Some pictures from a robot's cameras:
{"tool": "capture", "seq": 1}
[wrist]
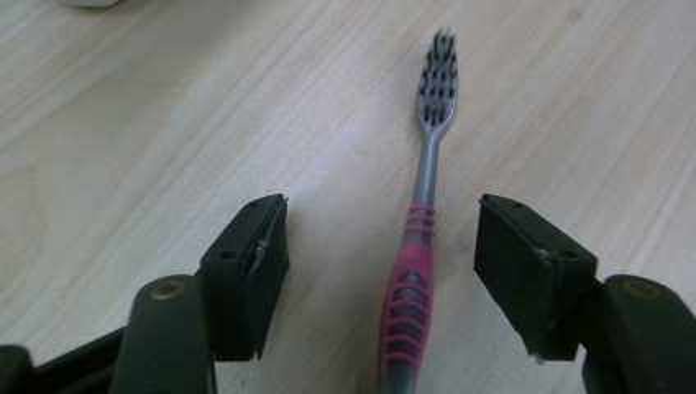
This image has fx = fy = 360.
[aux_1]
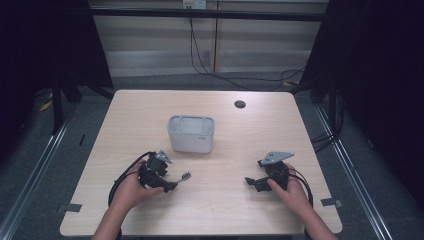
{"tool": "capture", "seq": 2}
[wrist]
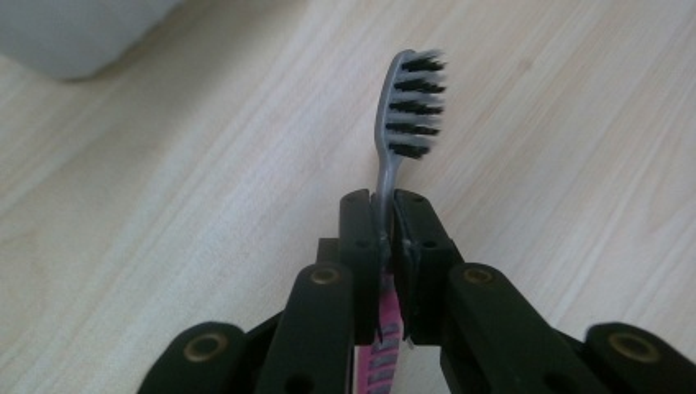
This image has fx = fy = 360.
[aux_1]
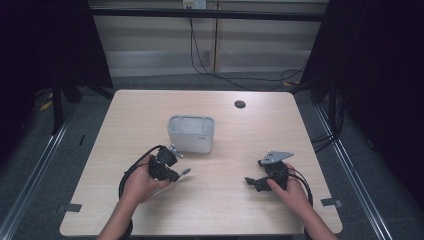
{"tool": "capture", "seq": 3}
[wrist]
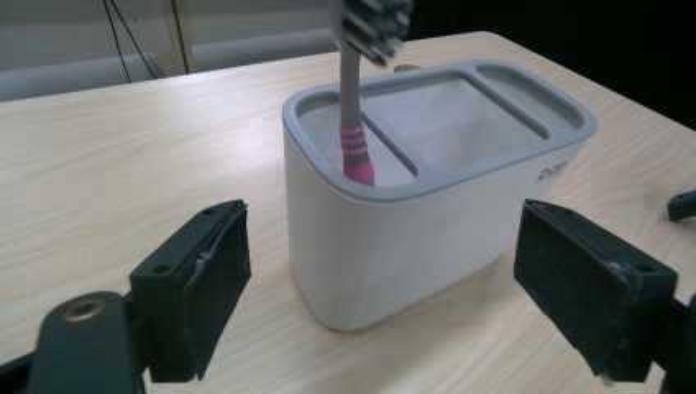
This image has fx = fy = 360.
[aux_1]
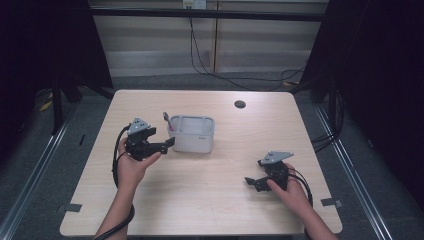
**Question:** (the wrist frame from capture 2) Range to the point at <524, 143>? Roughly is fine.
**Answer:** I'd say 140 millimeters.

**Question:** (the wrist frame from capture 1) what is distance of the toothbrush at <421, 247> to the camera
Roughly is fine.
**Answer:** 107 millimeters or so.

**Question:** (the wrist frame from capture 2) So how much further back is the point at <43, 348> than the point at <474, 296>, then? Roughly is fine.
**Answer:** by 54 millimeters

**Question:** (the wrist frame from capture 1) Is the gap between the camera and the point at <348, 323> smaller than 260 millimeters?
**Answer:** yes

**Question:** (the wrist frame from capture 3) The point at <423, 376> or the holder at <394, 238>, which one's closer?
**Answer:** The holder at <394, 238> is closer to the camera.

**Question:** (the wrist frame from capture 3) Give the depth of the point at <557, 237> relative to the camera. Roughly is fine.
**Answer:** That's 80 millimeters.

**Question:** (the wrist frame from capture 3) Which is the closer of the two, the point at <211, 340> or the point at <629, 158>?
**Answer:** The point at <211, 340> is closest.

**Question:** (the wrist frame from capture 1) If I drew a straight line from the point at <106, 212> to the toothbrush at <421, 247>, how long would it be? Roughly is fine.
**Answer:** Estimated: 99 millimeters.

